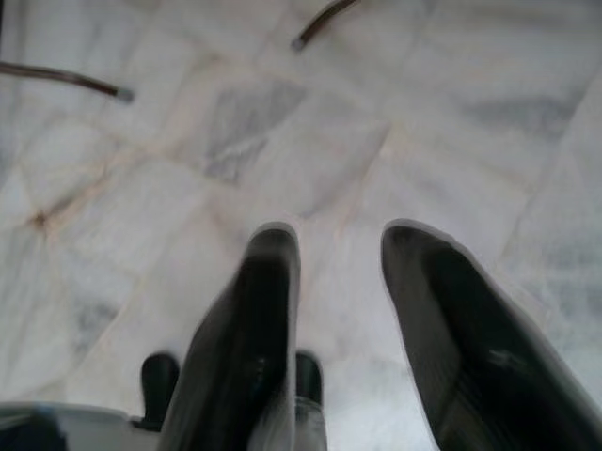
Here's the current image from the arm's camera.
Question: Give an estimate of the distance between the spot at column 551, row 279 and the spot at column 165, row 308. [centimeters]
Answer: 66.9cm.

Question: Along the viewing direction, how far away is the spot at column 27, row 243 in centimeters?
Answer: 76.2cm.

Question: Given the spot at column 551, row 279 and the spot at column 33, row 89, return the one closer to the camera.
Answer: The spot at column 551, row 279.

Question: Report the point-to-point distance between the spot at column 399, row 150 and the spot at column 33, row 89. [centimeters]
Answer: 82.4cm.

